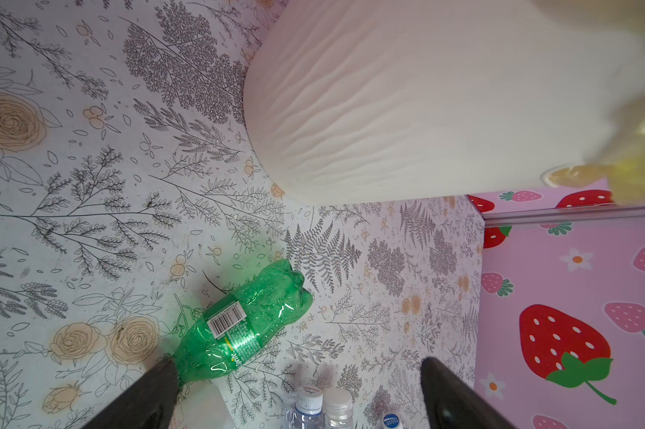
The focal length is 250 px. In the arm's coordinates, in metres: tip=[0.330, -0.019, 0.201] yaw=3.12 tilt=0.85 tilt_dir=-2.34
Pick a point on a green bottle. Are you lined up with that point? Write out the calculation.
Green bottle: pixel (235, 327)
Spot straight below the gripper: (178, 304)
Gap right in the picture ~ 0.035 m
Gap up in the picture ~ -0.015 m
Picture right, in the arm's axes = (cos(yaw), sin(yaw)) = (cos(3.12), sin(3.12)) = (-1.000, 0.022)
Picture up, in the arm's axes = (-sin(yaw), cos(yaw)) = (-0.022, -1.000)
Move = gap right * picture right + gap up * picture up = 0.035 * (-1.000, 0.022) + (-0.015) * (-0.022, -1.000) = (-0.035, 0.016) m
Target = tip + move = (0.330, -0.019) + (-0.035, 0.016) = (0.295, -0.003) m
Distance to move = sqrt((-0.035)**2 + 0.016**2) = 0.038 m
Lined up (within 0.02 m)? 0.038 >= 0.02, so no
